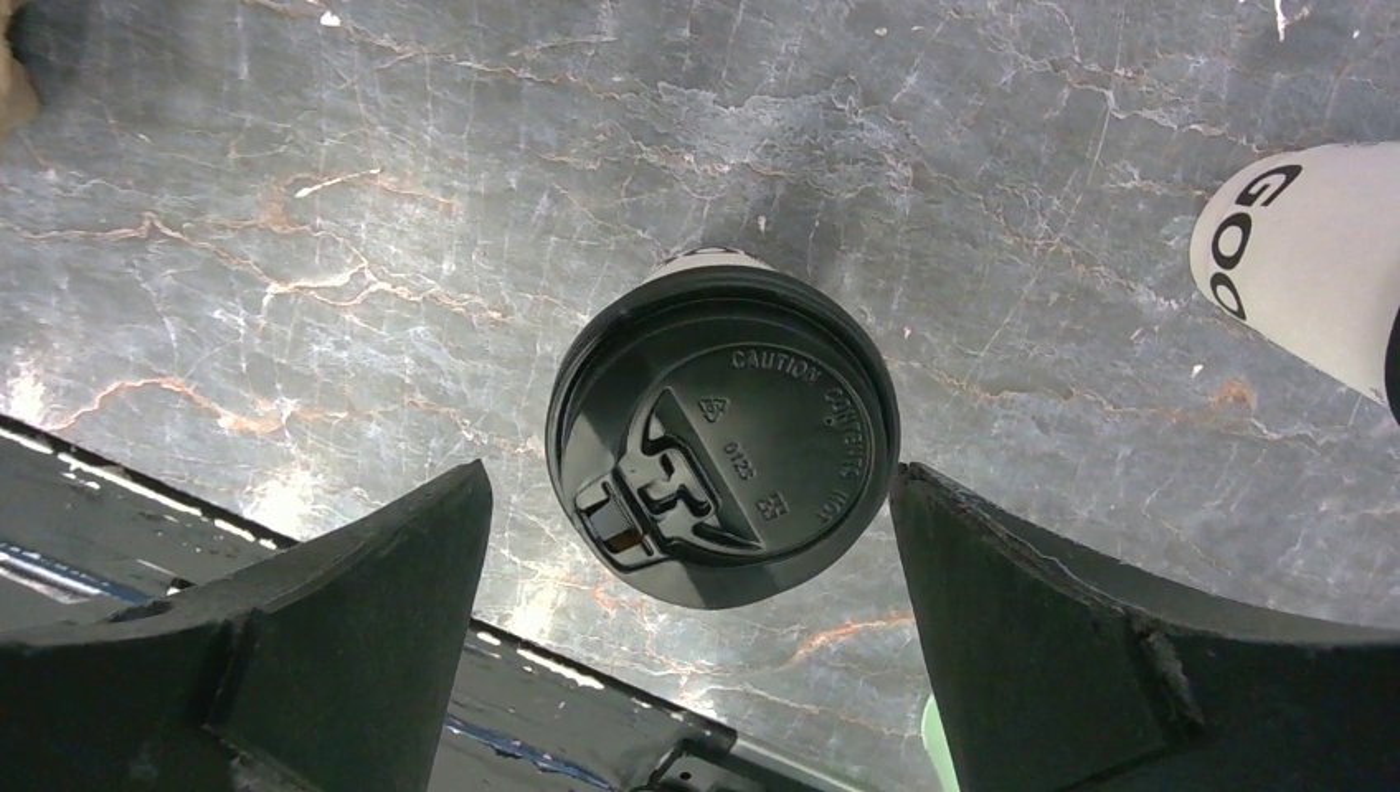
Input: depth from camera for the lidless white cup
Use centimetres. Answer in JSON.
Output: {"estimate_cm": 21}
Input: With the gripper opened to 5 cm, will the takeout coffee fit between the fingers? Answer in JSON.
Output: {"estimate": false}
Input: Depth to the takeout coffee, please. Use centimetres. Answer in JSON.
Output: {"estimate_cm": 17}
